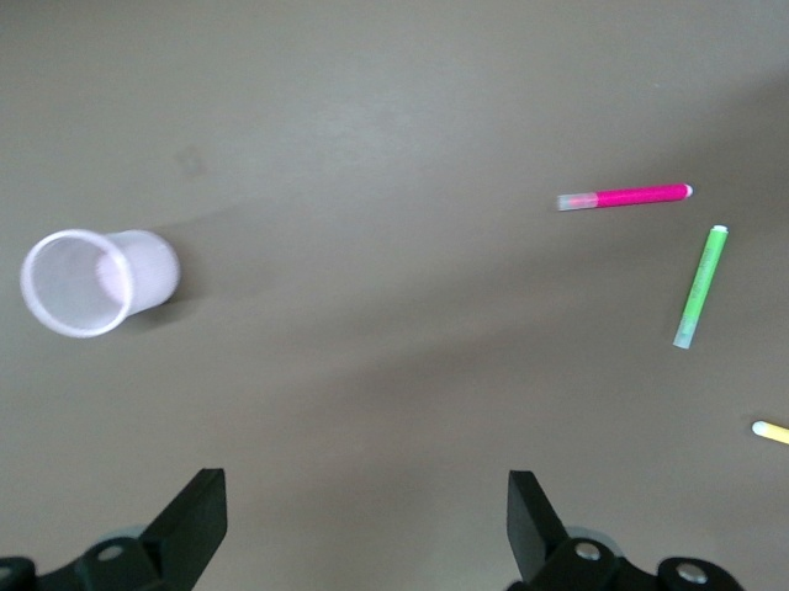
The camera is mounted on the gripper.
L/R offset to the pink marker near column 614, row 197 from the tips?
222 millimeters right, approximately.
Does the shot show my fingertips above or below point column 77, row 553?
In the shot, the fingertips are above point column 77, row 553.
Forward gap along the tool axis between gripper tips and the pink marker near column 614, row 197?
Approximately 317 millimeters.
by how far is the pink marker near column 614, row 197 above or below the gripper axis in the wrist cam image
137 millimeters up in the wrist view.
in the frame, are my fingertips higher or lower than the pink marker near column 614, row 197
The fingertips are lower in the frame.
